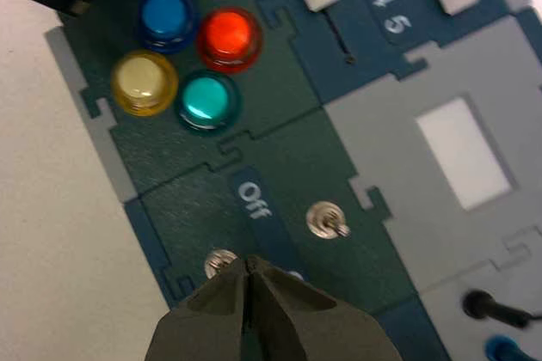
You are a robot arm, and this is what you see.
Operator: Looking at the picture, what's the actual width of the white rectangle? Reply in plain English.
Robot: The physical width of the white rectangle comes out to 2.5 cm.
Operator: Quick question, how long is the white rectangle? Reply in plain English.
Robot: Measured end to end, the white rectangle is approximately 5.0 cm.
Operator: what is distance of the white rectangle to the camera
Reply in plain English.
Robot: The picture puts the white rectangle at a depth of 17.2 cm.
